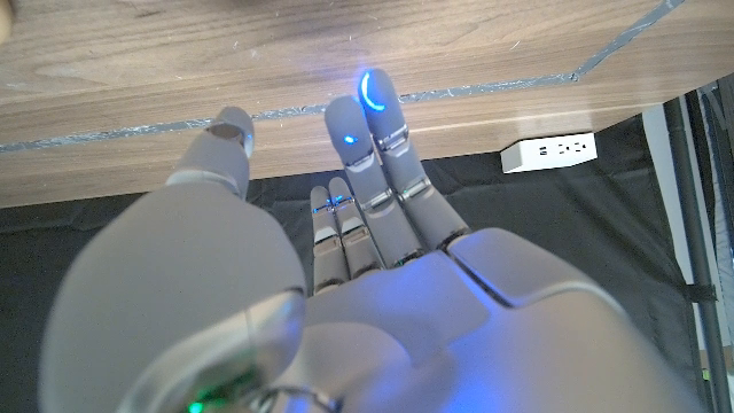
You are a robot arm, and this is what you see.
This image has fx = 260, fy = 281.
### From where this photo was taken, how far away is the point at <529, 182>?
53.4 centimeters

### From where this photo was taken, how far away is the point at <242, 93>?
23.8 centimeters

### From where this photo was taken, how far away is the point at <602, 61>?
25.5 centimeters

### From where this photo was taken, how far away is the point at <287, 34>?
17.8 centimeters

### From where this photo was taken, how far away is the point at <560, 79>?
28.0 centimeters

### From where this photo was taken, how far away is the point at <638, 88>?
32.4 centimeters

